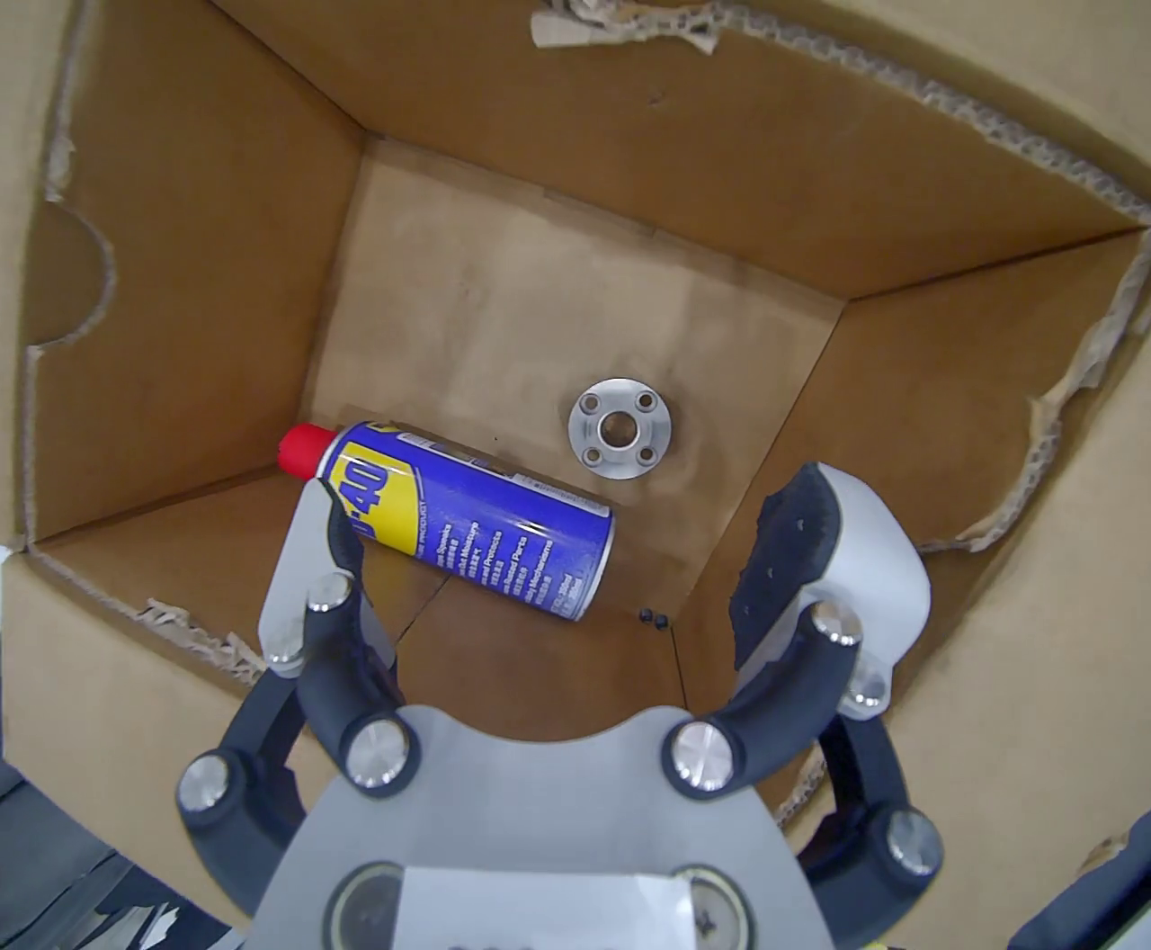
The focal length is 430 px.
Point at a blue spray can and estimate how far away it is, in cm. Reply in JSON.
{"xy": [467, 522], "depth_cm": 21.6}
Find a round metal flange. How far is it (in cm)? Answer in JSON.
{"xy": [621, 429], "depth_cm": 24.4}
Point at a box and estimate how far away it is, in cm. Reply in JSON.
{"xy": [181, 272], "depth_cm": 17.9}
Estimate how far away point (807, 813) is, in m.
0.125
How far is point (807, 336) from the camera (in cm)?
23.0
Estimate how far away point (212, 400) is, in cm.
22.8
